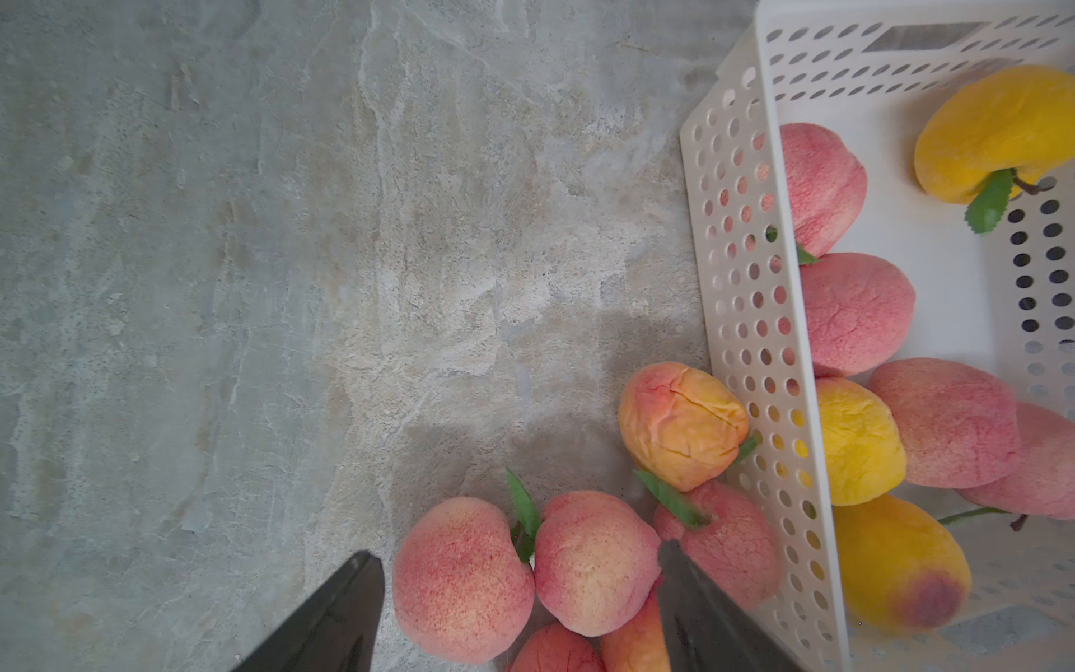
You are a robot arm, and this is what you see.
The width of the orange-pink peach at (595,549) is 5.9 centimeters.
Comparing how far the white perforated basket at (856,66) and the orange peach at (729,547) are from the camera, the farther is the white perforated basket.
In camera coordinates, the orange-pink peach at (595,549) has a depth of 17.9 centimeters.
